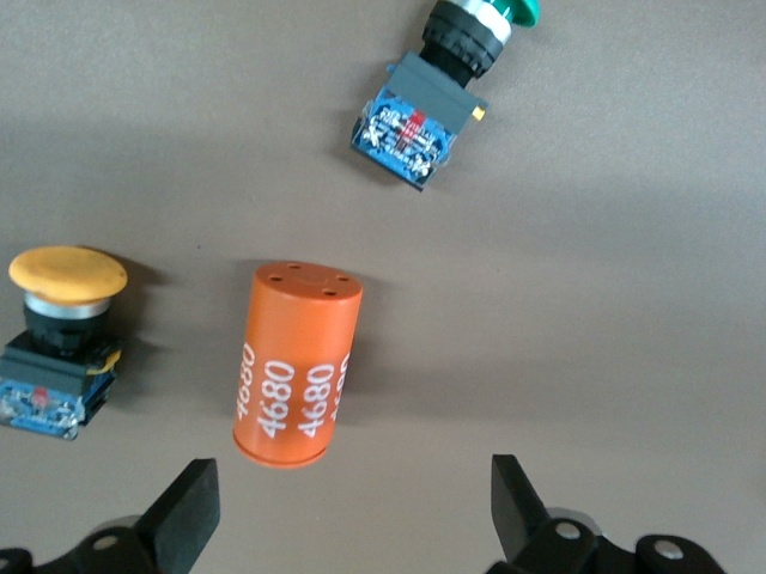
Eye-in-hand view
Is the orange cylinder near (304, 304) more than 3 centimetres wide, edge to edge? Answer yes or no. Yes.
